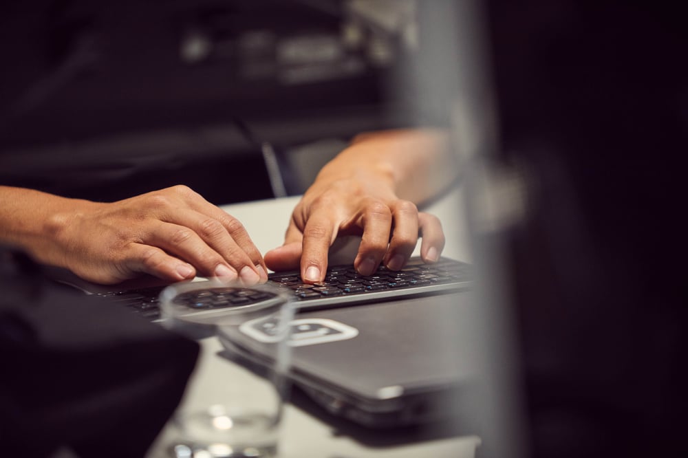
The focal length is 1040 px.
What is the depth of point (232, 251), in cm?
85.7
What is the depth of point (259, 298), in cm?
64.8
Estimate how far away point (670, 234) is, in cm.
53.9
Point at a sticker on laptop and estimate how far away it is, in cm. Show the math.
Location: (299, 331)
Opposite edges: (239, 328), (357, 332)
Apparent size = sqrt((357 - 239)**2 + (332 - 328)**2) = 118 px
Physical size ~ 8.0 cm
Distance from the camera = focal length * physical size / apparent size = 1040 * 8.0 / 118 = 70.5 cm
